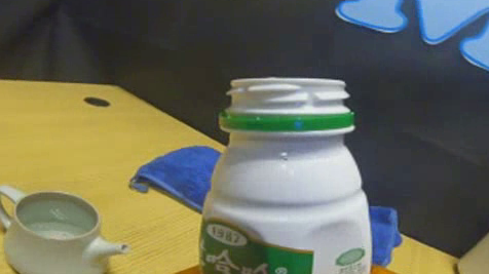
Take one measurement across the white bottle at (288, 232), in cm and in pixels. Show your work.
Real span ~ 5.5 cm
Edges: (200, 232), (371, 232)
Span in the image = 371 - 200 = 171 px
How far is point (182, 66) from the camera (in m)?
0.59
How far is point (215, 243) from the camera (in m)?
0.09
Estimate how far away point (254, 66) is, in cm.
51.9
